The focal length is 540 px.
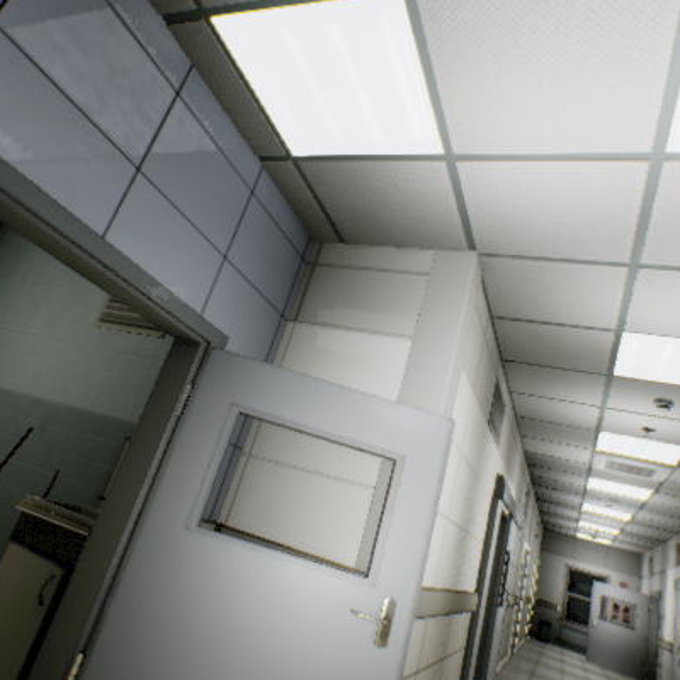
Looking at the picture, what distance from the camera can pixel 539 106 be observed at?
7.93 feet

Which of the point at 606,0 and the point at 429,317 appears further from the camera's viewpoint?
the point at 429,317

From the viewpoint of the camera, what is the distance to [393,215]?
359 cm

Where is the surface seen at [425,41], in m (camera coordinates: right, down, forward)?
(0.37, -1.30, 2.28)

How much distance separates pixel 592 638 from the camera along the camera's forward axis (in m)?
15.4

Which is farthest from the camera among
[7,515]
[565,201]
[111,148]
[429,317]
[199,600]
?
[7,515]

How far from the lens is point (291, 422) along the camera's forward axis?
304cm

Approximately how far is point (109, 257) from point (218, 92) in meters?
1.16

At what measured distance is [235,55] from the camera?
105 inches

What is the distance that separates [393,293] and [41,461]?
2.99 meters

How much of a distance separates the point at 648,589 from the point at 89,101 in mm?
18161

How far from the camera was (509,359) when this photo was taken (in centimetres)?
540

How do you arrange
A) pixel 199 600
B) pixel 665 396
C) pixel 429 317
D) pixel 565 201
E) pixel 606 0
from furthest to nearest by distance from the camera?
pixel 665 396 → pixel 429 317 → pixel 565 201 → pixel 199 600 → pixel 606 0

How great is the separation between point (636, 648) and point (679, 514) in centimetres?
680

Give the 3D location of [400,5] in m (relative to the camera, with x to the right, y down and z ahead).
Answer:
(0.25, -1.37, 2.15)

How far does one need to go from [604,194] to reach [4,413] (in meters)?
4.78

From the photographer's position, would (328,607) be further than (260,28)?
Yes

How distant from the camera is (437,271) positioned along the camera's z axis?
12.4 feet

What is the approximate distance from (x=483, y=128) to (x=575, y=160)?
0.49m

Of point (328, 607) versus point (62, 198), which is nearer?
point (62, 198)

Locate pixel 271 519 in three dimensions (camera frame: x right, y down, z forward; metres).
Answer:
(-0.43, 1.12, 3.51)

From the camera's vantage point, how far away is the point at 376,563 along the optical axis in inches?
112

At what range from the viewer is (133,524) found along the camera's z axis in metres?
2.92
